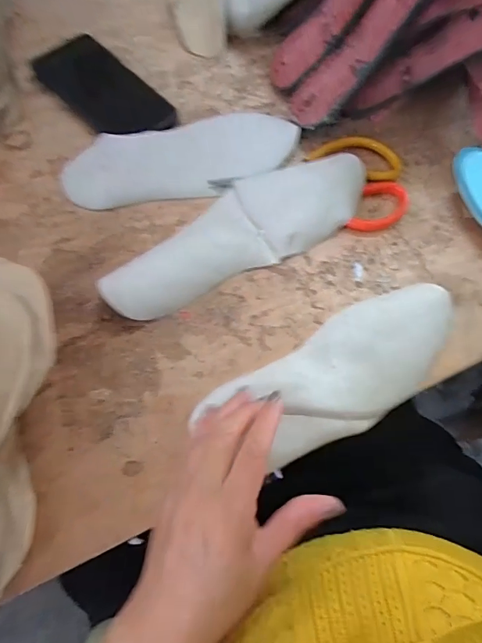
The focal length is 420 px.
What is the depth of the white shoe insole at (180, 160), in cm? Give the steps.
Edges: (60, 179), (300, 139)
Physical span parallel to the image plane ≈ 24.1 cm
Apparent span = √((300 − 60)² + (179 − 139)²) = 243 px
Depth = focal length × physical span ÷ apparent span = 420 × 24.1 ÷ 243 = 41.7 cm
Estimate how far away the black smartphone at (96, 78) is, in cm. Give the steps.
Edges: (66, 41), (168, 129)
Physical span parallel to the image plane ≈ 14.3 cm
Apparent span = √((168 − 66)² + (129 − 41)²) = 135 px
Depth = focal length × physical span ÷ apparent span = 420 × 14.3 ÷ 135 = 44.5 cm
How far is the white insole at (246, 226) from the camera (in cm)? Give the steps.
Edges: (100, 295), (365, 172)
Physical span parallel to the image plane ≈ 27.1 cm
Apparent span = √((365 − 100)² + (295 − 172)²) = 292 px
Depth = focal length × physical span ÷ apparent span = 420 × 27.1 ÷ 292 = 39.0 cm
